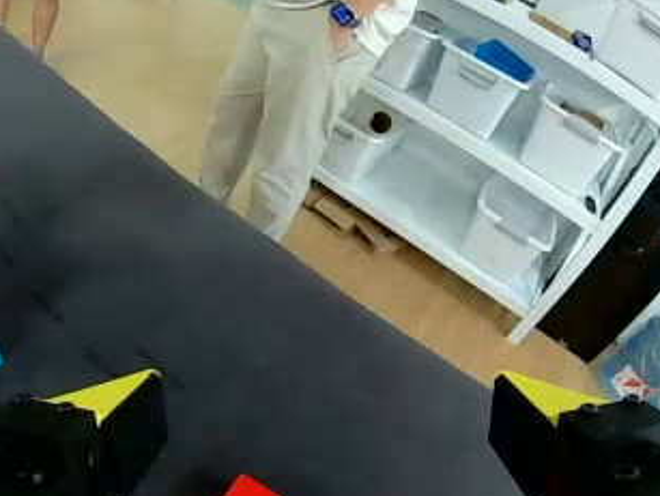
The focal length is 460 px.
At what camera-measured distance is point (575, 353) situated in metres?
1.618

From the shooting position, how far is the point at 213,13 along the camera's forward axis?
3.035m

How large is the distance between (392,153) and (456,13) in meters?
0.659

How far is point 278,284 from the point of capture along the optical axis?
415 mm

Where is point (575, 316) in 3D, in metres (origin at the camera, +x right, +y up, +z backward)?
(0.933, -0.277, -1.550)

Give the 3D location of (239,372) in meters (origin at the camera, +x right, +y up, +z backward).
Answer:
(-0.069, -0.096, -0.336)

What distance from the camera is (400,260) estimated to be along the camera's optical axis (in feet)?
5.567

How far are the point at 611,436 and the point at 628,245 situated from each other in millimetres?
1598

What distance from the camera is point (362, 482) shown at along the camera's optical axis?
300mm

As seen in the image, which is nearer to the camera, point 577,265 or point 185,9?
point 577,265

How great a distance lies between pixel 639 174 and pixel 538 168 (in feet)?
1.077

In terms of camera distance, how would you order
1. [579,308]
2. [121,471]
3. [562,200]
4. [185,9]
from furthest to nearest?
[185,9]
[579,308]
[562,200]
[121,471]

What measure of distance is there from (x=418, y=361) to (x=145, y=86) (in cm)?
208.2

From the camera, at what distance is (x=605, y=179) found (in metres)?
1.449

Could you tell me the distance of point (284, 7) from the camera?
0.821 metres

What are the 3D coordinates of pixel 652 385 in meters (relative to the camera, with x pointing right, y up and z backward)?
(1.209, -0.546, -1.348)

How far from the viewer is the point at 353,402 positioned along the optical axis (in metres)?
0.350

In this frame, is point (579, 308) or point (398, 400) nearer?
point (398, 400)

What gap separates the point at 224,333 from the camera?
35.7 cm

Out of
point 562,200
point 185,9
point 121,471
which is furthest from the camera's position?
point 185,9

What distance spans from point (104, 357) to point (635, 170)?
63.90 inches

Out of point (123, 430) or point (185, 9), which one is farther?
point (185, 9)

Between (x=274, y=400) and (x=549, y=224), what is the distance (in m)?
1.419
